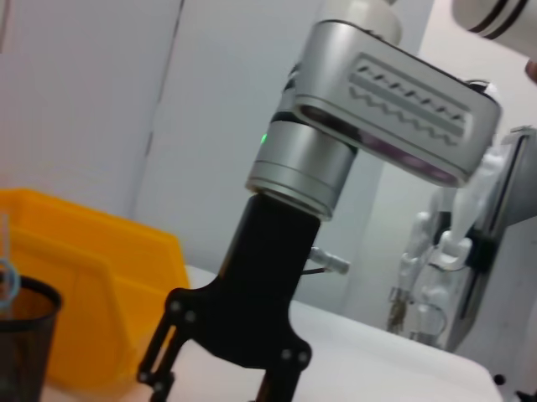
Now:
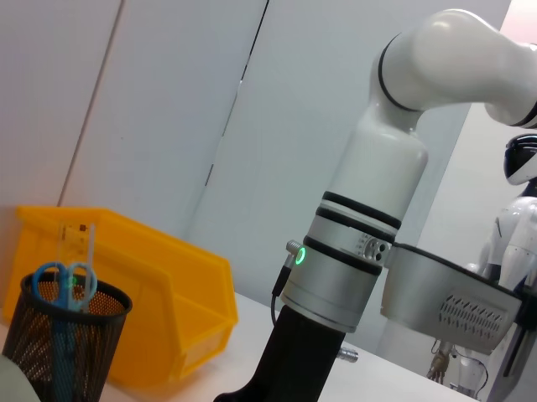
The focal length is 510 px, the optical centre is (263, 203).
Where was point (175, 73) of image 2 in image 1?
[97, 30]
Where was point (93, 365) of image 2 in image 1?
[21, 377]
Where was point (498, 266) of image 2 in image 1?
[448, 213]
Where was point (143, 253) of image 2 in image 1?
[78, 236]
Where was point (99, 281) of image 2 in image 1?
[22, 277]
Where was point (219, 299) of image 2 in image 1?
[170, 279]
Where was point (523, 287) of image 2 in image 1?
[473, 232]
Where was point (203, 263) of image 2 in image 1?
[148, 241]
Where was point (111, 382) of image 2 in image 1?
[53, 385]
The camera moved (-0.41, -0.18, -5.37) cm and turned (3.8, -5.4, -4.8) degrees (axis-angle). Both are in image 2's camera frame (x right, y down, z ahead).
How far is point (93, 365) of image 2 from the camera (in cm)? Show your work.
Match in image 1: (21, 377)
Lens distortion: small
Corrected for the turn = (21, 377) rotated by (-3.8, 5.4, 4.8) degrees = (58, 389)
Shift in x = 58 − 93 = -35 px
Pixels from centre = 58 − 263 = -205 px
Depth = (focal length × move right − pixels from centre × move ahead) / shift = (510 × (-0.41) − (-205) × (-5.37)) / (-35) = (-209.1 − 1100.85) / (-35) = -1309.95 / (-35) = 37.4 cm
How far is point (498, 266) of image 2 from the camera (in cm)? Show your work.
Match in image 1: (448, 213)
Lens distortion: small
Corrected for the turn = (448, 213) rotated by (-3.8, 5.4, 4.8) degrees = (502, 266)
Shift in x = 502 − 498 = 4 px, too small to triangulate
Depth ≈ 203.7 cm
